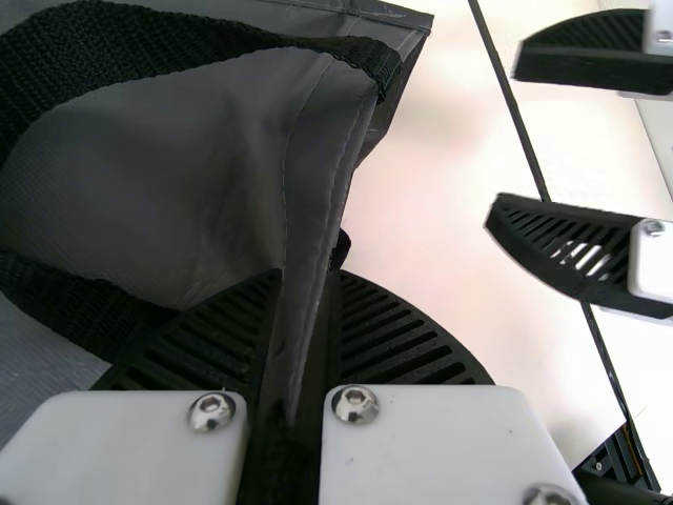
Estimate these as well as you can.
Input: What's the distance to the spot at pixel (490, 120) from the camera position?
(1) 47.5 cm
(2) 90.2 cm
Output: 1
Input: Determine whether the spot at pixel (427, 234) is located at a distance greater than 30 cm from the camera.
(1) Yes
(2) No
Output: 1
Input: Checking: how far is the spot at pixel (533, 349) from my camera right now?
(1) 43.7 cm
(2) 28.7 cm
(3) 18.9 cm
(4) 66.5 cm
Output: 1
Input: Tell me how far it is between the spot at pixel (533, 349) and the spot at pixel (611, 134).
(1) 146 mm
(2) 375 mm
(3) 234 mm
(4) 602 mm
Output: 2
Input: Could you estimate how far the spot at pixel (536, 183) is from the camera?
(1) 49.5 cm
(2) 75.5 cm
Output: 1
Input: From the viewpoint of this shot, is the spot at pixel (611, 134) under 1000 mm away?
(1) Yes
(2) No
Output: 1
